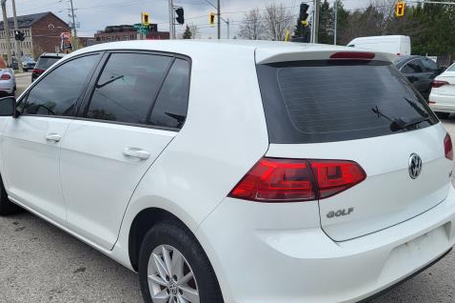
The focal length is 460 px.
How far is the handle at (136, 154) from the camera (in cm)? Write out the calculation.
Opposite edges: (122, 150), (149, 156)
Real size ≈ 13.0 cm
Apparent size = sqrt((149 - 122)^2 + (156 - 150)^2) = 28 px
Distance = focal length * real size / apparent size = 460 * 13.0 / 28 = 213.6 cm
